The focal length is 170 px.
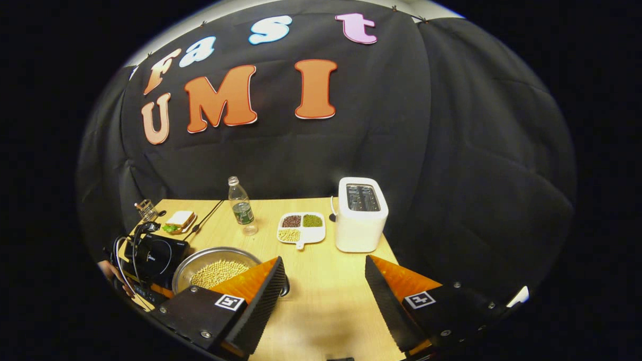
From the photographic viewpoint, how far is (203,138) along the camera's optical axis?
62.5 centimetres

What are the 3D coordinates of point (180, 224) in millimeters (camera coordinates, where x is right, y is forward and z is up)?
(-550, 472, -188)

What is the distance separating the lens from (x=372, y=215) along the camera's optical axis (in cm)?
36.4

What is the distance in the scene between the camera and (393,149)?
0.724 meters

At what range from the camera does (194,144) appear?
2.074 feet

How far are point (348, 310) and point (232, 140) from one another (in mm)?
787

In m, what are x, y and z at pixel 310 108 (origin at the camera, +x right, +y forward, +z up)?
(-0.041, 0.615, 0.321)

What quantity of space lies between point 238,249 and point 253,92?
631 mm

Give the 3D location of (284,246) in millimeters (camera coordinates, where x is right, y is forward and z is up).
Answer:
(-109, 466, -223)

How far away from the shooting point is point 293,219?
0.576 meters

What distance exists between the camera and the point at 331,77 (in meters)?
0.553

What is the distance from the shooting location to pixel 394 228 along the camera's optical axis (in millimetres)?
943

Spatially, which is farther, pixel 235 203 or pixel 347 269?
pixel 235 203

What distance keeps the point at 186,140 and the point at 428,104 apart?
116.8 centimetres

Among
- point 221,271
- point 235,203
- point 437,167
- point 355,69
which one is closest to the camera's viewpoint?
point 221,271

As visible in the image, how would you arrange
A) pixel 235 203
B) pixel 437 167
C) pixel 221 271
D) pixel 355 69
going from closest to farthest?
pixel 221 271
pixel 235 203
pixel 355 69
pixel 437 167

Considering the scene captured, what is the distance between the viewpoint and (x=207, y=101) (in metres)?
0.534

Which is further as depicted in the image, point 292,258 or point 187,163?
point 187,163

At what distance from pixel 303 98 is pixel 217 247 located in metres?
0.642

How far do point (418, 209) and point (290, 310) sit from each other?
0.788m

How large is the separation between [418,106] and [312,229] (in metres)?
0.732

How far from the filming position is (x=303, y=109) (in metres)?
0.614

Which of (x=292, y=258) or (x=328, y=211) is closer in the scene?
(x=292, y=258)
